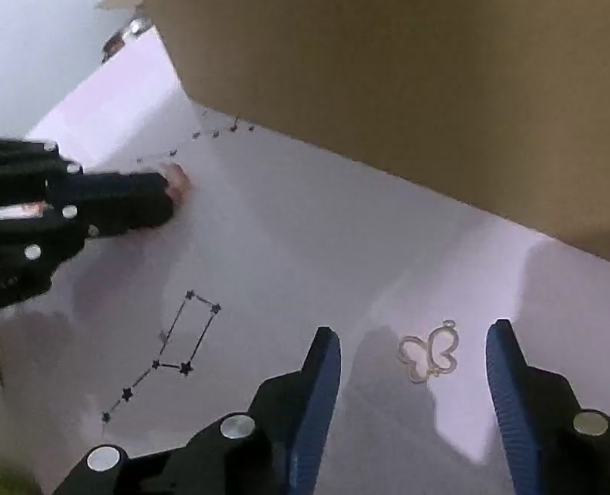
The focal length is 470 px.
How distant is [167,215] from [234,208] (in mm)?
34

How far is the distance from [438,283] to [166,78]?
0.270m

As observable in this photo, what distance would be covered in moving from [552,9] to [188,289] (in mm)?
159

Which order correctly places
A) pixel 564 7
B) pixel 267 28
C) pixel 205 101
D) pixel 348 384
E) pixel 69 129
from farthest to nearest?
pixel 69 129
pixel 205 101
pixel 267 28
pixel 348 384
pixel 564 7

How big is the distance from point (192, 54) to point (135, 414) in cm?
18.0

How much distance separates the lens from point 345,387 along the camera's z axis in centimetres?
13.8

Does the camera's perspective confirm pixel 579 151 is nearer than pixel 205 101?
Yes

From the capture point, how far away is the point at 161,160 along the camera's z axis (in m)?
0.251

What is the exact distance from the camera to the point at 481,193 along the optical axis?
0.153 meters

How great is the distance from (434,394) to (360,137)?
0.103m

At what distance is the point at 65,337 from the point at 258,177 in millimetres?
118

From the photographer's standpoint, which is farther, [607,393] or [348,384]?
[348,384]

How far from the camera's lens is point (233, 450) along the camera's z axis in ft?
0.246

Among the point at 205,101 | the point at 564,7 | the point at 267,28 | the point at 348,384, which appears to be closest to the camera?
the point at 564,7

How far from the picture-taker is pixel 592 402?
0.350 feet

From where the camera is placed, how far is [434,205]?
0.170 m

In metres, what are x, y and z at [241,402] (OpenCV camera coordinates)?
(-0.022, 0.050, 0.146)

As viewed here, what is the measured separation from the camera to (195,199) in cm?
21.9

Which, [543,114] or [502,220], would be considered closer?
[543,114]

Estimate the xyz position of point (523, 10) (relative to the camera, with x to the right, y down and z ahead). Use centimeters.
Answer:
(4.8, -5.5, 8.8)

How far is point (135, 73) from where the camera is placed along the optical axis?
1.170 ft

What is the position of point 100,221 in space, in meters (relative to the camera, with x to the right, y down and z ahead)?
(-0.092, -0.010, 0.192)

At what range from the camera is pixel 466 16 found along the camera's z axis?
10.1 cm
